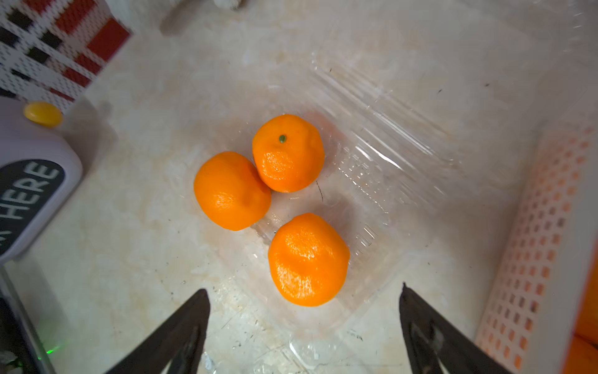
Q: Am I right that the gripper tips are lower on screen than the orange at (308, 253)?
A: Yes.
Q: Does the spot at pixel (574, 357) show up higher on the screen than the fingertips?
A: No.
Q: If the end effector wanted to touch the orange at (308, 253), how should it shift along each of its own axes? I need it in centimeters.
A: right 0.6, down 4.3 and forward 7.4
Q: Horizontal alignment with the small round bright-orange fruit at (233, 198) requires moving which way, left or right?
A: left
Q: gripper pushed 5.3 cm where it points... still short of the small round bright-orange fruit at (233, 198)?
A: Yes.
